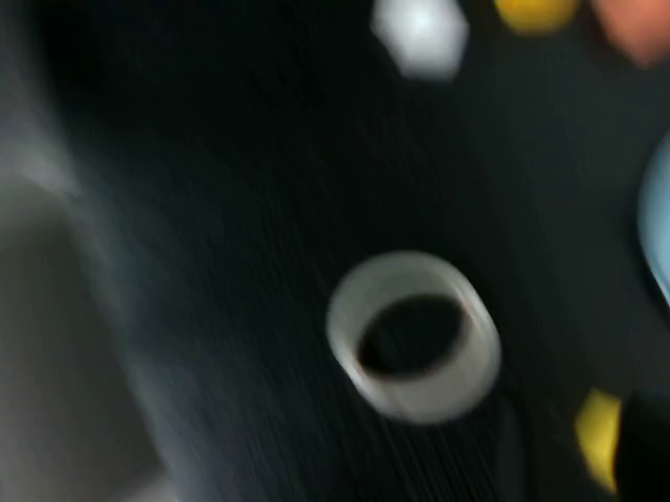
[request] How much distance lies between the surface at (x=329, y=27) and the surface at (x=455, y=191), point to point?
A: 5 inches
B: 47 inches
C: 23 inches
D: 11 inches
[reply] A
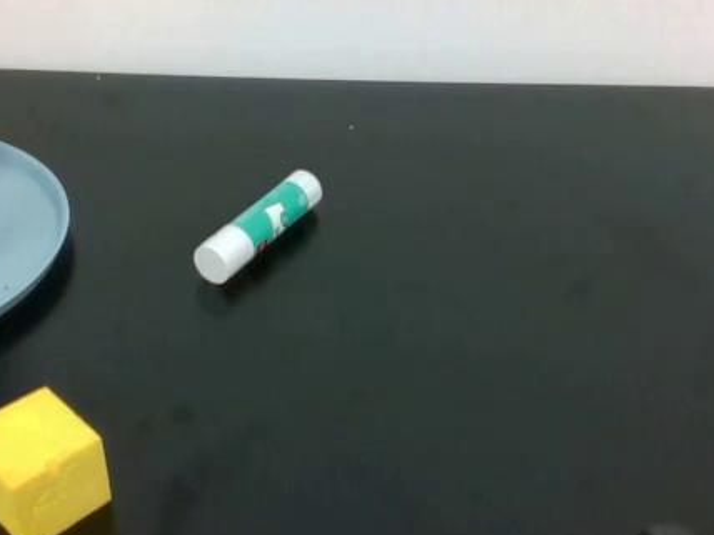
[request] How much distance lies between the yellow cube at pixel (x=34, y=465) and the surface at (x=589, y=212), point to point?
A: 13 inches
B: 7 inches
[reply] A
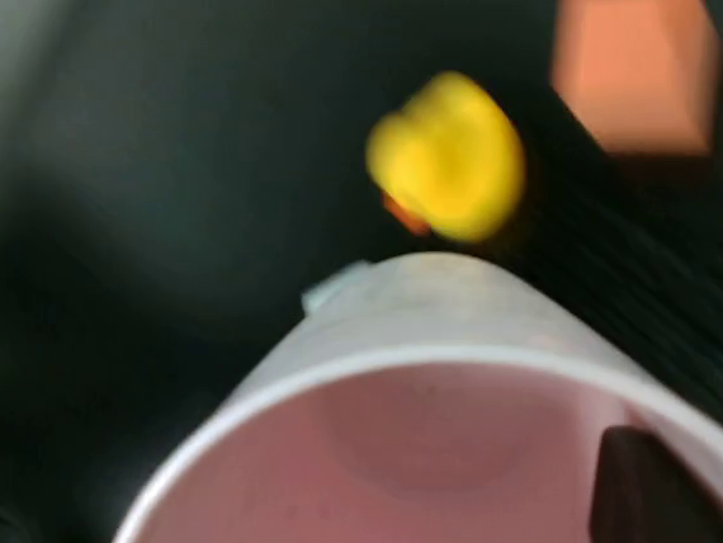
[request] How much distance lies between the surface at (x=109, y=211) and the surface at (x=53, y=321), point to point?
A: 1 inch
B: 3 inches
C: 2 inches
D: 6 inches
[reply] B
